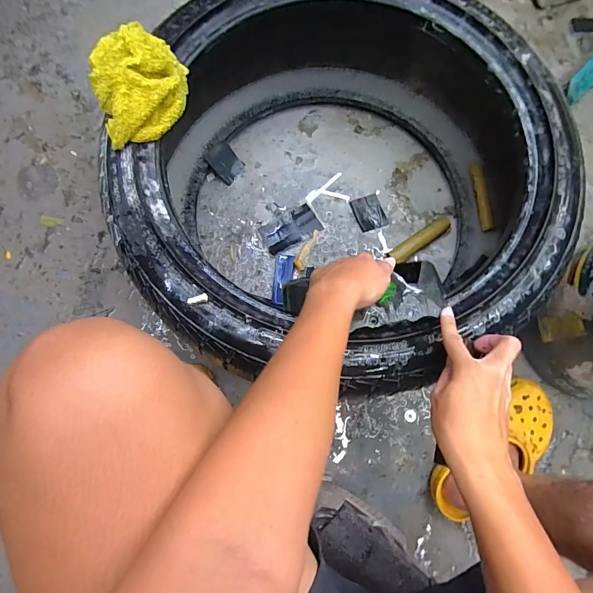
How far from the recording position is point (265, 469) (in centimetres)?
20.5

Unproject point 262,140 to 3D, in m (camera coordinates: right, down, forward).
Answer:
(-0.072, -0.333, 0.793)

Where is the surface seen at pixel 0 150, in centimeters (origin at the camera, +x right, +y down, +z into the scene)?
(-60.4, -30.0, 76.4)

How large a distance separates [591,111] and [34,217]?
1193 mm

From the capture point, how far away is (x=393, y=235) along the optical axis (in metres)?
0.744

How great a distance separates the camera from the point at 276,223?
742mm

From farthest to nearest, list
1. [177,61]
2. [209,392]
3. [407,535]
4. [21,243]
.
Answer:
1. [21,243]
2. [407,535]
3. [177,61]
4. [209,392]

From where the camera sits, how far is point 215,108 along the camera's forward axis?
775mm

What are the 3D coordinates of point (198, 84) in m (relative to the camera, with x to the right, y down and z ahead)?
(-0.192, -0.417, 0.734)

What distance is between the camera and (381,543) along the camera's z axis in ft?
1.323

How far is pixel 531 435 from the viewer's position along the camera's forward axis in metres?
0.609

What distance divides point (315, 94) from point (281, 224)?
292 millimetres

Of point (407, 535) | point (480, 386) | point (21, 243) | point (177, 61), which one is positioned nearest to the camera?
point (480, 386)

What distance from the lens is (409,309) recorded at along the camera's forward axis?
41.9cm

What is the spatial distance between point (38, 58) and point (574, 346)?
3.902 ft

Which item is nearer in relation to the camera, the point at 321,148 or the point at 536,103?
the point at 536,103

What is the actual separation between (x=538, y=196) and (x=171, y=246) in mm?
484

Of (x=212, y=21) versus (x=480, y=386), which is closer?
(x=480, y=386)

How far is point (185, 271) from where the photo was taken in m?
0.450

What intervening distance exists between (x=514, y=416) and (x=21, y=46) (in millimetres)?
1263

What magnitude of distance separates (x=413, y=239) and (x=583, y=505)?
0.469 meters

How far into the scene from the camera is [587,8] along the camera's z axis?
891 mm

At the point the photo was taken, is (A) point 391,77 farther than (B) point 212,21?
Yes
